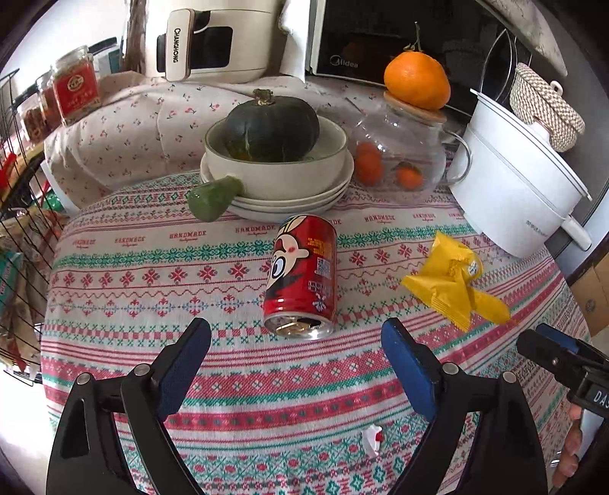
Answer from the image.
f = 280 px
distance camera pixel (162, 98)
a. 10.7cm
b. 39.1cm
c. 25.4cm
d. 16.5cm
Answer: c
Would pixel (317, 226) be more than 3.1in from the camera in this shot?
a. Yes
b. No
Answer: a
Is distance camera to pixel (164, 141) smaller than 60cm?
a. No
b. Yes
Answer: b
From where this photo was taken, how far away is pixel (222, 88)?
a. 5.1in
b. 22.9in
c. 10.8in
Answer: c
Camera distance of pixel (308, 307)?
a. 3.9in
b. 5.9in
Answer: b
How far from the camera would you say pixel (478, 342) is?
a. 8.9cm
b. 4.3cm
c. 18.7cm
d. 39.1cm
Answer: c
